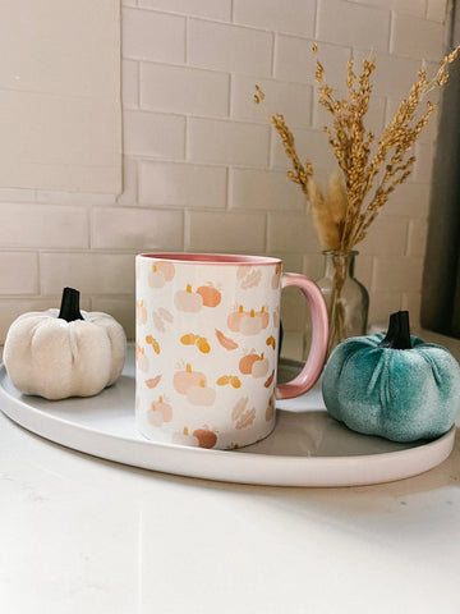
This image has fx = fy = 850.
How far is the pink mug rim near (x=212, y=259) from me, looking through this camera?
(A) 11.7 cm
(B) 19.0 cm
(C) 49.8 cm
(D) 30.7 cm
(C) 49.8 cm
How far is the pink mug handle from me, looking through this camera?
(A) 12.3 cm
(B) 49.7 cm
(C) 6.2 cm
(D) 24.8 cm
(B) 49.7 cm
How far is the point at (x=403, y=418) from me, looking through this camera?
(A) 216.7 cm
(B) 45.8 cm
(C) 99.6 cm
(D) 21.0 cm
(B) 45.8 cm
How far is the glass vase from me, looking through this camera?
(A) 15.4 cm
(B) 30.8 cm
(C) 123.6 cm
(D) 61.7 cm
(D) 61.7 cm
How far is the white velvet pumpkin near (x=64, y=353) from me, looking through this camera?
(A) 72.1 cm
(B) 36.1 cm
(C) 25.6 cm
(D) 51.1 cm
(D) 51.1 cm
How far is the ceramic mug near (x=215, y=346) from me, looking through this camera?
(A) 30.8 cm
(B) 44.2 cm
(B) 44.2 cm
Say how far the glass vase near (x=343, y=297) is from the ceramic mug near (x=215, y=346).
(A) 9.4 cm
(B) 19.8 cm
(B) 19.8 cm
